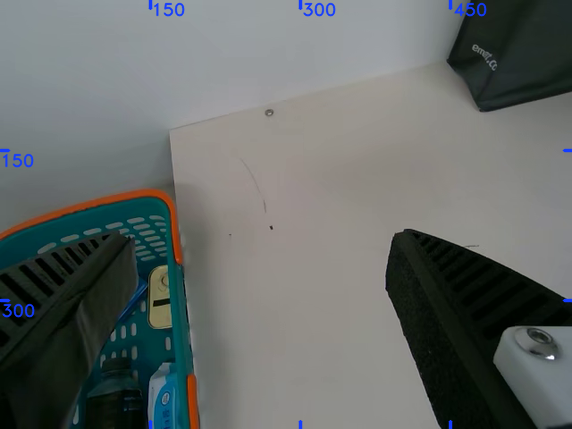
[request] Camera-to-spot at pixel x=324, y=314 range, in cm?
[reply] 42.2 cm
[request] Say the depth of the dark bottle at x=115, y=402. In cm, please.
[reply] 46.7 cm
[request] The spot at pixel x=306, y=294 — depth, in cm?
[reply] 43.6 cm
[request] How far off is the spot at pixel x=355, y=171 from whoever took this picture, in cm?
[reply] 51.0 cm
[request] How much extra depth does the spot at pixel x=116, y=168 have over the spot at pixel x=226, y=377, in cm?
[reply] 21.7 cm
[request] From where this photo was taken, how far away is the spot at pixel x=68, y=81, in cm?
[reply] 46.0 cm
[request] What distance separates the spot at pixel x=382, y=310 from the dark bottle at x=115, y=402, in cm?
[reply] 37.7 cm
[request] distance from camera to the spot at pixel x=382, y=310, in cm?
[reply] 41.7 cm
